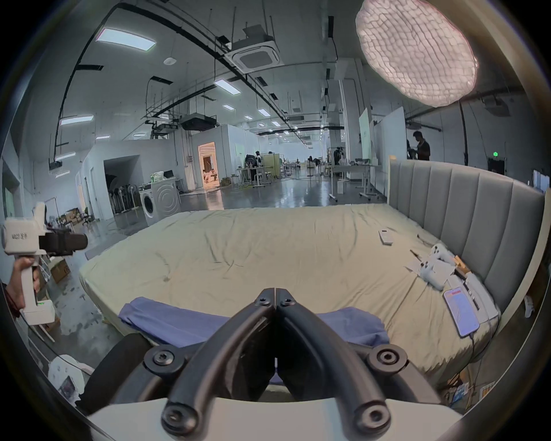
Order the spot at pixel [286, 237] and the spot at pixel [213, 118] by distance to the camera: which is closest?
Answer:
the spot at pixel [286, 237]
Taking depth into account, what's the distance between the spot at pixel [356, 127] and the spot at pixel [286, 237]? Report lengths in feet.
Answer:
approx. 20.1ft
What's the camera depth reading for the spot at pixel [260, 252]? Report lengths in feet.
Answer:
approx. 2.1ft
